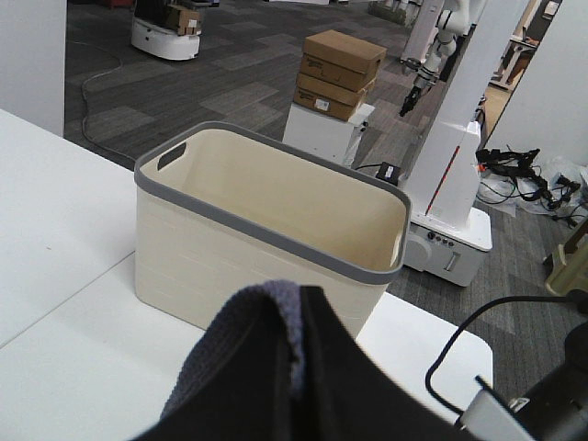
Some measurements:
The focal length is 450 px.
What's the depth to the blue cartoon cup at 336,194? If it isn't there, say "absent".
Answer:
absent
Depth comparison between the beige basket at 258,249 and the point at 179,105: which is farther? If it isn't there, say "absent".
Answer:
I think the point at 179,105.
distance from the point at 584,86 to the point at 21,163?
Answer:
3.76 m or so.
